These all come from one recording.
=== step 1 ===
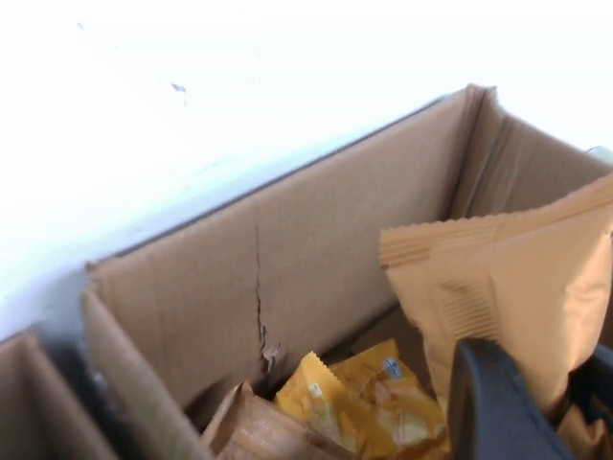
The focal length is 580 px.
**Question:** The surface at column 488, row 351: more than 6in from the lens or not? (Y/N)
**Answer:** N

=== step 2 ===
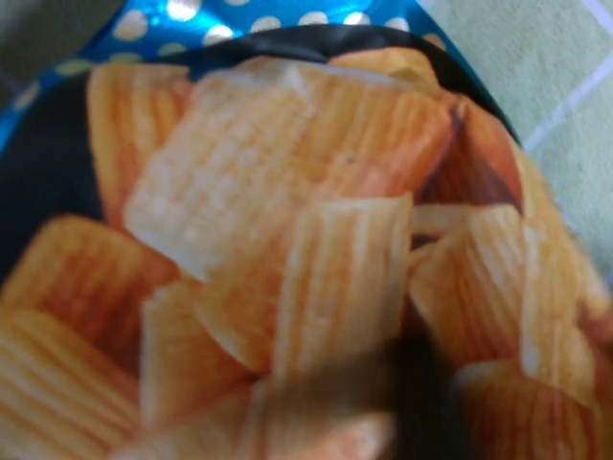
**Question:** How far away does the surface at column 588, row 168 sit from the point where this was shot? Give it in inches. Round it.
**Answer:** 7in

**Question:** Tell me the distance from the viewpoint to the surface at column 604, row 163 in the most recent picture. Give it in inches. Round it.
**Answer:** 7in

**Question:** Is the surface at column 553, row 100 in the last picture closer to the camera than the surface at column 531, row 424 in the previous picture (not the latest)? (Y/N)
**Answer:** N

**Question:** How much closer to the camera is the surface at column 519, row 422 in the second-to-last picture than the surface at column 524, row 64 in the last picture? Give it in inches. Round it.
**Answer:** 4in

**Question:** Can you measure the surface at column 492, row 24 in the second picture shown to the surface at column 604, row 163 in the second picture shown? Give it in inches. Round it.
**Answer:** 2in

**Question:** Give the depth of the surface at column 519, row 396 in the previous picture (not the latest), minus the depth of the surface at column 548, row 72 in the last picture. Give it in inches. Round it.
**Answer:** -4in

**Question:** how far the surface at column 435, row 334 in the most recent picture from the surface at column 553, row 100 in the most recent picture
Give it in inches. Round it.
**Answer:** 5in

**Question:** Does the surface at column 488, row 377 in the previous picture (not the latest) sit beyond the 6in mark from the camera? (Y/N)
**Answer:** N

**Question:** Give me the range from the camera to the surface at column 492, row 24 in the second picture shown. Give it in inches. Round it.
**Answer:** 7in

